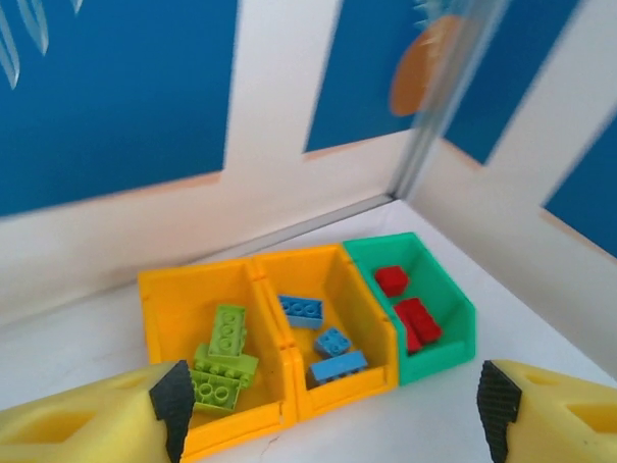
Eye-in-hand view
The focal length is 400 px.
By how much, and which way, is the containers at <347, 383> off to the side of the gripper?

Right 18mm

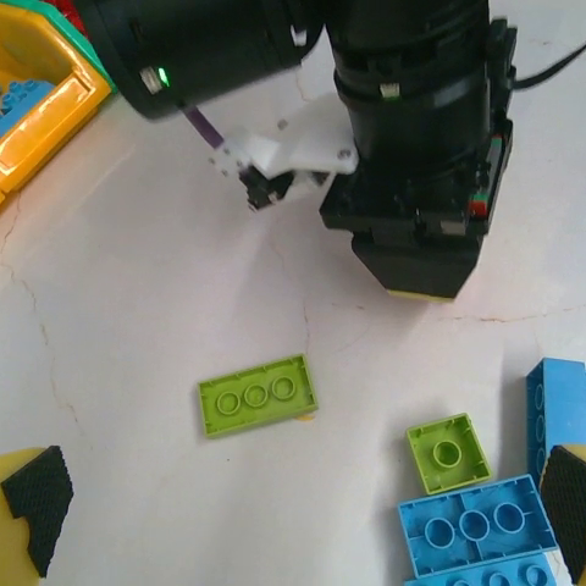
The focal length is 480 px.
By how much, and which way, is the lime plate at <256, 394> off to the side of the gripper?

Left 23mm

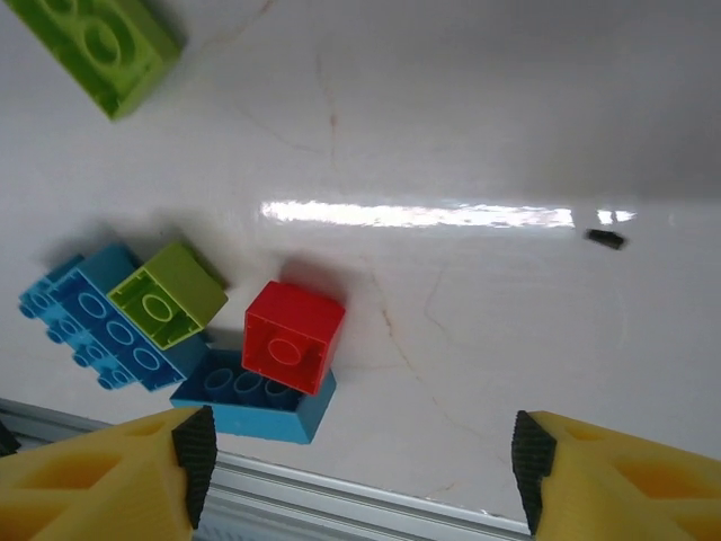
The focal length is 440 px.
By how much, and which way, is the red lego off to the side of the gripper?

Left 25mm

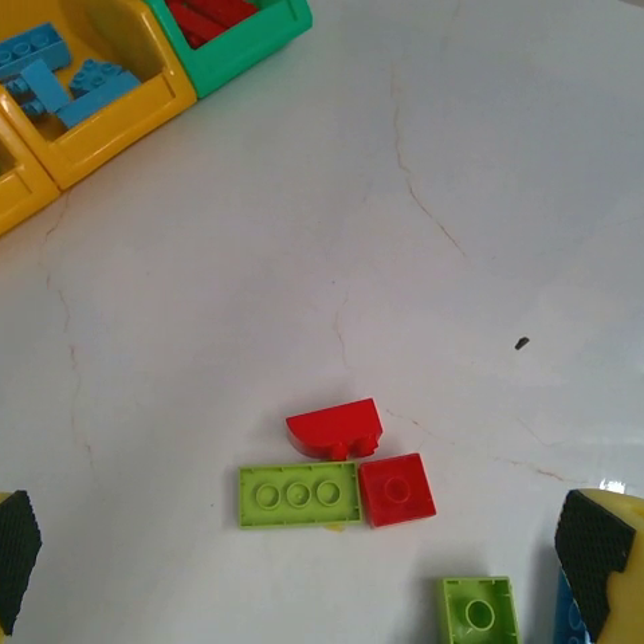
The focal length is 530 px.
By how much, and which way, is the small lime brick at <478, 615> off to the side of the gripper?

Right 89mm

